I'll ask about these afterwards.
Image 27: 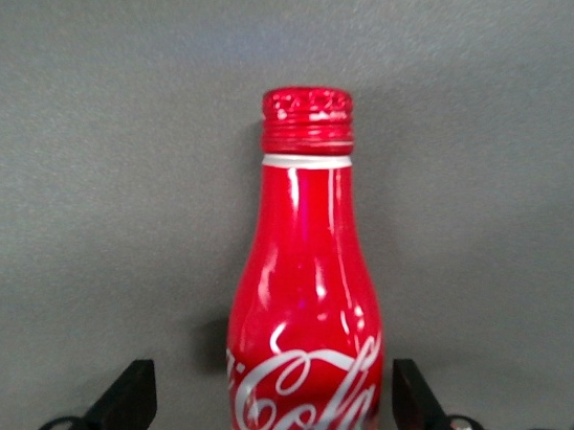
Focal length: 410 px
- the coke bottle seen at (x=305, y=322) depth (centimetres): 10.6
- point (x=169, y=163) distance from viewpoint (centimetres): 15.0
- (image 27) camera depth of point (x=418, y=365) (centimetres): 16.5
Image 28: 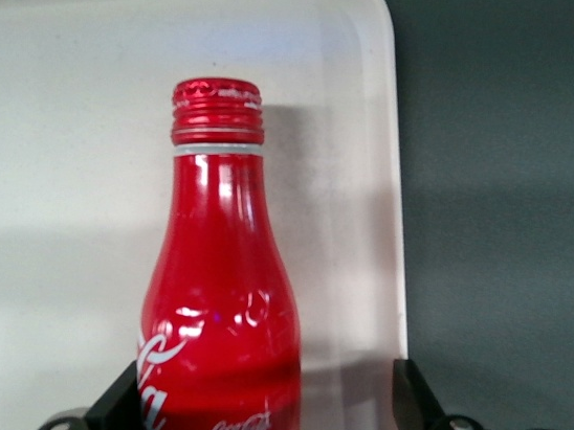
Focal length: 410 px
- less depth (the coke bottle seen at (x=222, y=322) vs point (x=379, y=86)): coke bottle seen at (x=222, y=322)
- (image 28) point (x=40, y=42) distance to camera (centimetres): 15.6
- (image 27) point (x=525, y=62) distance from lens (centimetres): 14.5
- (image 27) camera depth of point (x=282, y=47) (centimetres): 14.4
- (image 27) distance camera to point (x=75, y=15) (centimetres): 14.1
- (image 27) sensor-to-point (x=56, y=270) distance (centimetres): 15.6
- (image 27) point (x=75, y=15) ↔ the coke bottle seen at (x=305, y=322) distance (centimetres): 12.9
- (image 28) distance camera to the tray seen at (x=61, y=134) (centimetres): 15.8
